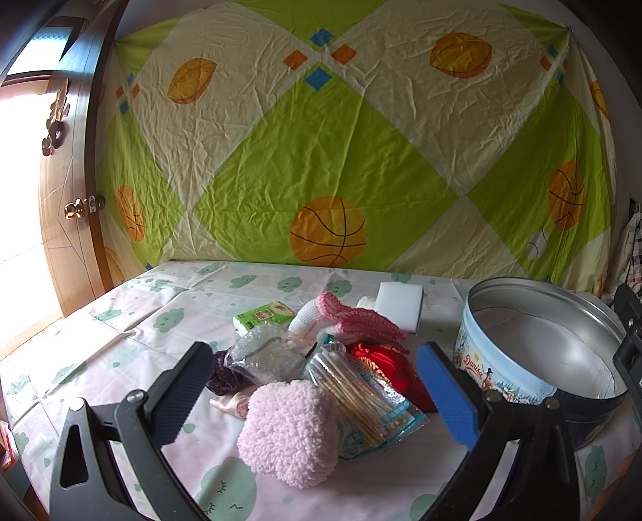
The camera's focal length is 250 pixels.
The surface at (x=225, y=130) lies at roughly 40.7 centimeters from the camera.
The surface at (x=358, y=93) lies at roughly 33.5 centimeters from the camera.
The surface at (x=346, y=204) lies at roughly 42.1 centimeters from the camera.
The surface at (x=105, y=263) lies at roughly 60.0 centimeters from the camera.
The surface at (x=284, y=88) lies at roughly 35.4 centimeters from the camera.
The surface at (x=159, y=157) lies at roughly 45.8 centimeters from the camera.
